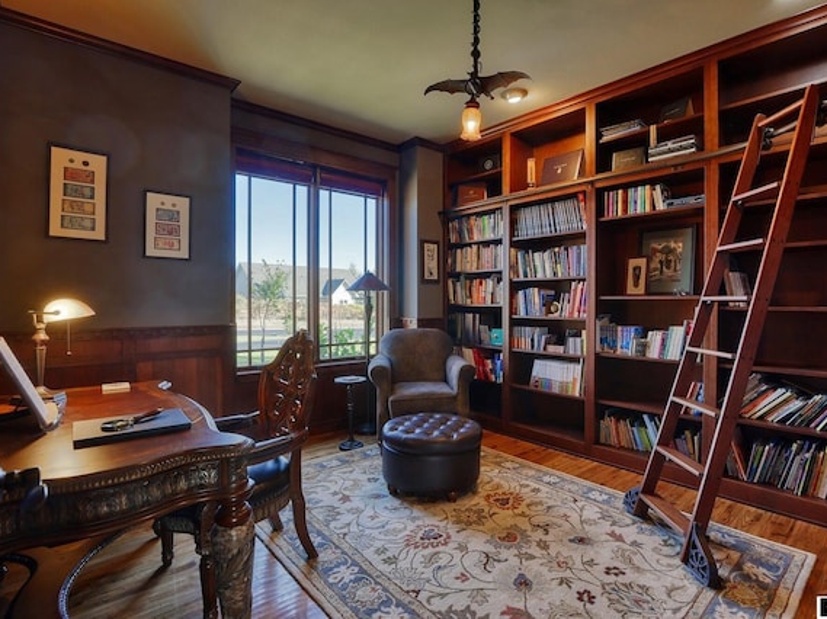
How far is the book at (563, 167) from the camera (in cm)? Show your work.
Edge pixels: (540, 173), (582, 163)
Real span ≈ 34.0 cm
Span in pixels = sqrt((582 - 540)^2 + (173 - 163)^2) = 43 px
Focal length ≈ 460 px
Depth = focal length * real span / span in pixels = 460 * 34.0 / 43 = 363.7 cm
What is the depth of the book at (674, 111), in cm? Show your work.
Edge pixels: (658, 115), (693, 106)
Real span ≈ 24.2 cm
Span in pixels = sqrt((693 - 658)^2 + (115 - 106)^2) = 36 px
Depth = focal length * real span / span in pixels = 460 * 24.2 / 36 = 309.2 cm
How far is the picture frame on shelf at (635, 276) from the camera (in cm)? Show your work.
Edge pixels: (638, 257), (635, 295)
Real span ≈ 28.3 cm
Span in pixels = sqrt((638 - 635)^2 + (295 - 257)^2) = 38 px
Depth = focal length * real span / span in pixels = 460 * 28.3 / 38 = 342.6 cm
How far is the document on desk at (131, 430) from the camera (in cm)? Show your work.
Edge pixels: (72, 436), (190, 419)
Real span ≈ 40.0 cm
Span in pixels = sqrt((190 - 72)^2 + (436 - 419)^2) = 119 px
Depth = focal length * real span / span in pixels = 460 * 40.0 / 119 = 154.6 cm
